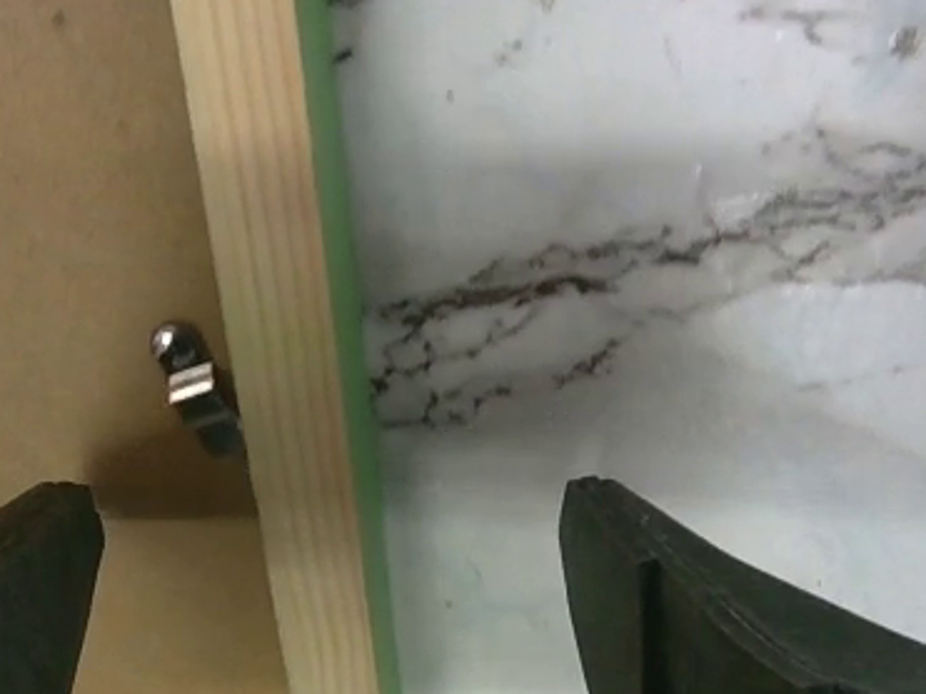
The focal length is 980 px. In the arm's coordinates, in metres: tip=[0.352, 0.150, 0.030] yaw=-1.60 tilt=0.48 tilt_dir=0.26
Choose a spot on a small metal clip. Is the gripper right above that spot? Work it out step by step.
Small metal clip: pixel (203, 400)
Spot straight below the gripper: (328, 504)
Error right in the picture ~ -0.020 m
Error up in the picture ~ 0.013 m
Picture right, in the arm's axes = (cos(yaw), sin(yaw)) = (cos(-1.60), sin(-1.60)) = (-0.029, -1.000)
Picture up, in the arm's axes = (-sin(yaw), cos(yaw)) = (1.000, -0.029)
Move = error right * picture right + error up * picture up = -0.020 * (-0.029, -1.000) + 0.013 * (1.000, -0.029) = (0.014, 0.020) m
Goal = tip + move = (0.352, 0.150) + (0.014, 0.020) = (0.366, 0.170) m
Distance to move = sqrt(0.014**2 + 0.020**2) = 0.024 m
Lined up (within 0.02 m)? 0.024 >= 0.02, so no
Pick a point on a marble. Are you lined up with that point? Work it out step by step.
Marble: pixel (752, 113)
Spot straight below the gripper: (328, 504)
Error right in the picture ~ 0.056 m
Error up in the picture ~ 0.057 m
Picture right, in the arm's axes = (cos(yaw), sin(yaw)) = (cos(-1.60), sin(-1.60)) = (-0.029, -1.000)
Picture up, in the arm's axes = (-sin(yaw), cos(yaw)) = (1.000, -0.029)
Move = error right * picture right + error up * picture up = 0.056 * (-0.029, -1.000) + 0.057 * (1.000, -0.029) = (0.055, -0.058) m
Goal = tip + move = (0.352, 0.150) + (0.055, -0.058) = (0.407, 0.092) m
Distance to move = sqrt(0.055**2 + (-0.058)**2) = 0.080 m
Lined up (within 0.02 m)? 0.080 >= 0.02, so no
